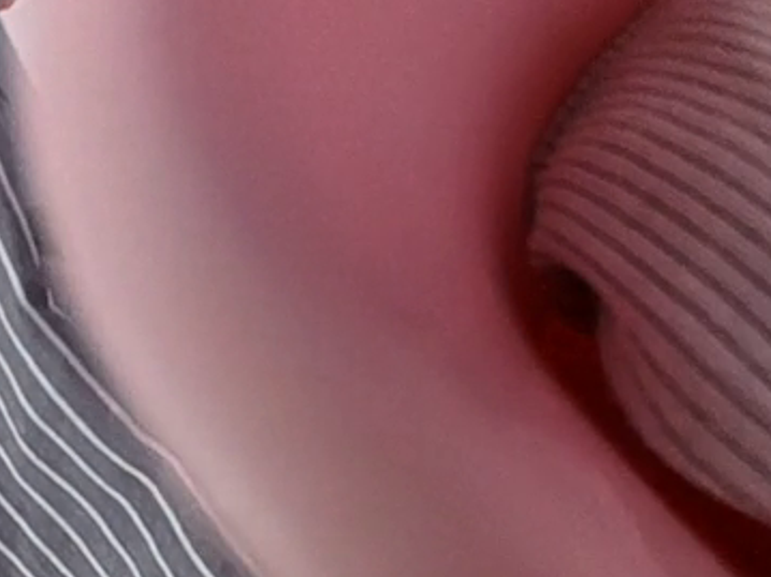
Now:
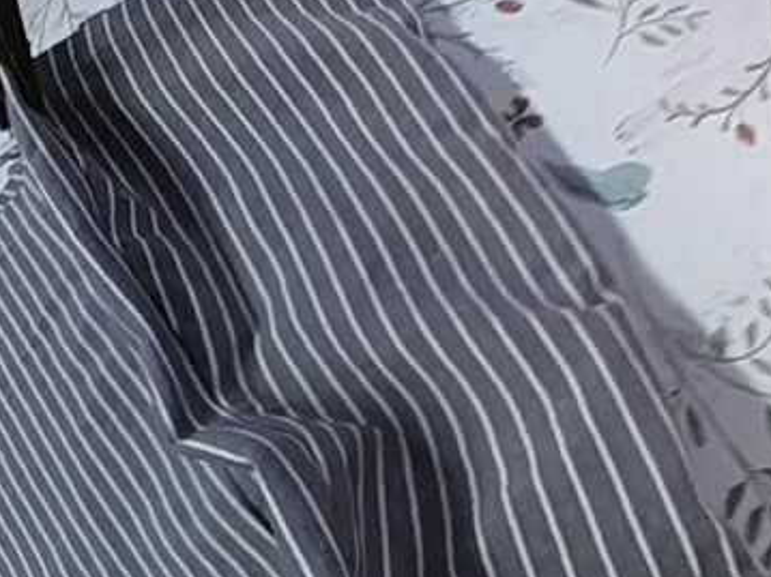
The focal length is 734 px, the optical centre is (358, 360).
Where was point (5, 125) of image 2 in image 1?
moved
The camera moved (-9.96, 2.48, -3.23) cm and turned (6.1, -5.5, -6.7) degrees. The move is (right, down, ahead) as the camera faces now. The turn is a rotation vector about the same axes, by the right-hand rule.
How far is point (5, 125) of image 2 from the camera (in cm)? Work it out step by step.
Same point in image 1: it moved, so can't triangulate
Depth ≈ 17.7 cm
